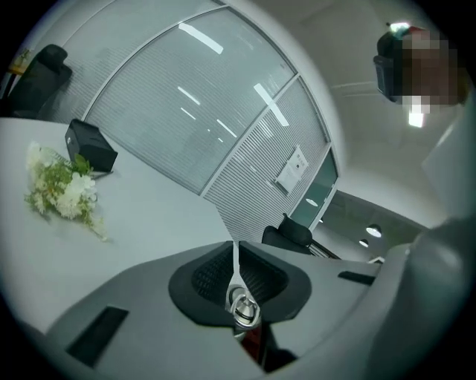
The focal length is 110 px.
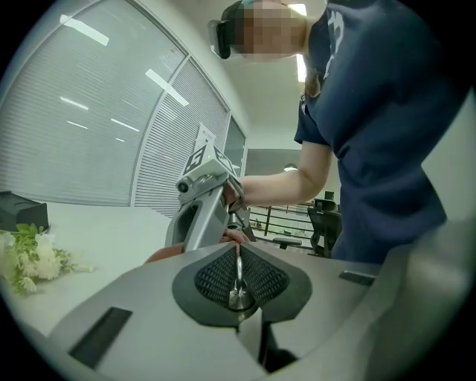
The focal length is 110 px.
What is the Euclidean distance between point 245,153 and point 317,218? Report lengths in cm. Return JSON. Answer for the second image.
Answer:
{"result_cm": 196.0}
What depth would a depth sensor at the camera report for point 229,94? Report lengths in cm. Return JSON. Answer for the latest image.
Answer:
{"result_cm": 158.2}
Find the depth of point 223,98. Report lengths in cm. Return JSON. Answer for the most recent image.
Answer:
{"result_cm": 140.6}
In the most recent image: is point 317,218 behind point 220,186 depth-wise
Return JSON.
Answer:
{"result": true}
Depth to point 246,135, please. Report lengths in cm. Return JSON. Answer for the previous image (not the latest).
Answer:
{"result_cm": 83.1}
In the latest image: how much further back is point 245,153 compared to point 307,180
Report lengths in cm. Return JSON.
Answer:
{"result_cm": 226.1}
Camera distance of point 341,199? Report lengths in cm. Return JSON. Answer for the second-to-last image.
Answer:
{"result_cm": 242.2}
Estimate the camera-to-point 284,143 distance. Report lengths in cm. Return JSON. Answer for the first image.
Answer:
{"result_cm": 101.4}
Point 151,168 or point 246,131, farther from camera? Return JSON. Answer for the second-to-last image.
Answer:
{"result": "point 246,131"}
